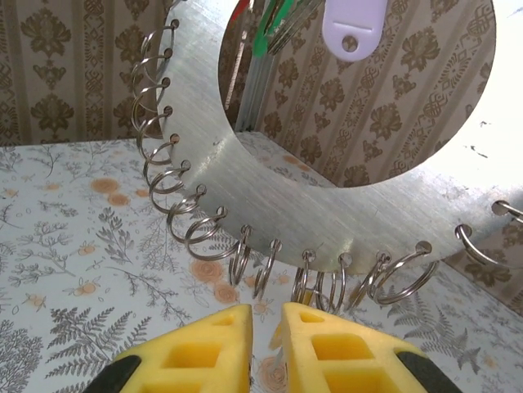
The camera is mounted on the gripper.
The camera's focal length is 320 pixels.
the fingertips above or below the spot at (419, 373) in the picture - above
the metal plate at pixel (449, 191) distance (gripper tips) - 64 mm
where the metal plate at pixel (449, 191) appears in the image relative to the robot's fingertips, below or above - above
